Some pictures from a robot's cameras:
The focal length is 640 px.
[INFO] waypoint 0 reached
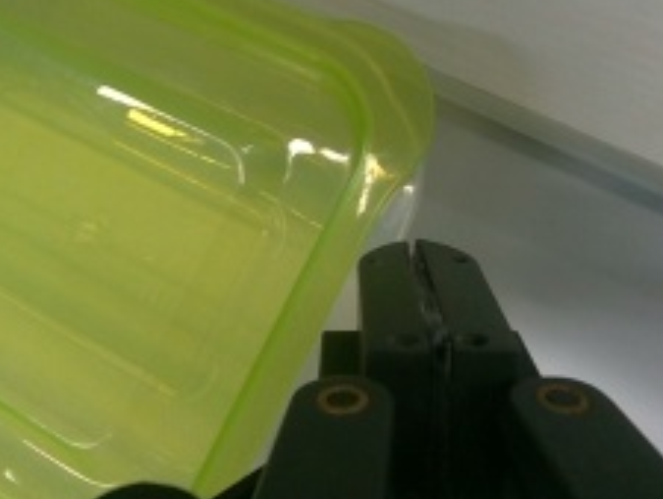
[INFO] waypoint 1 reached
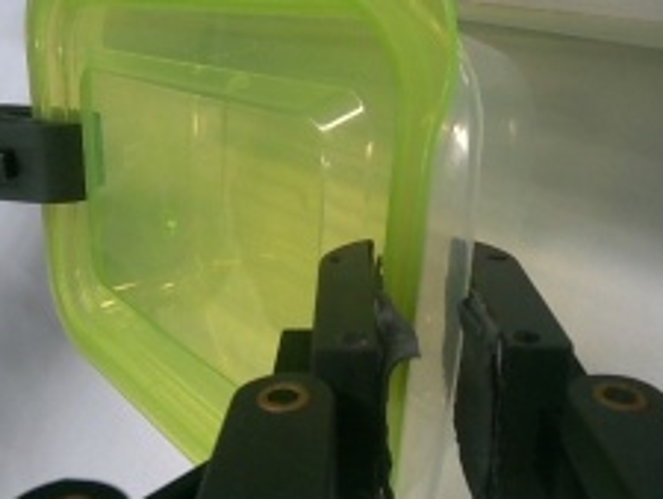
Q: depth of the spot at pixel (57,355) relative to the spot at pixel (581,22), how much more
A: The distance from the camera to the spot at pixel (57,355) exceeds that to the spot at pixel (581,22) by 14 centimetres.
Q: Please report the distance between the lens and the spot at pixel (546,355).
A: Looking through the camera, the spot at pixel (546,355) is about 7 centimetres away.
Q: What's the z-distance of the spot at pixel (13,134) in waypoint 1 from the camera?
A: The range from the camera to the spot at pixel (13,134) in waypoint 1 is 18 centimetres.
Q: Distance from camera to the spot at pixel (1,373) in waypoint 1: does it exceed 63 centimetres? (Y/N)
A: N
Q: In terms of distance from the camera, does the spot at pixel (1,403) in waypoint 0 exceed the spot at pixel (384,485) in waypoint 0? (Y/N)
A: Y
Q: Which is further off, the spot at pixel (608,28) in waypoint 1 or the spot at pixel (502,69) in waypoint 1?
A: Comparing the spot at pixel (502,69) in waypoint 1 and the spot at pixel (608,28) in waypoint 1, the more distant object is the spot at pixel (502,69) in waypoint 1.
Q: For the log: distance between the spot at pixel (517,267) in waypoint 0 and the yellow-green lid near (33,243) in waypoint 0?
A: A string stretched from the spot at pixel (517,267) in waypoint 0 to the yellow-green lid near (33,243) in waypoint 0 would measure 13 centimetres.
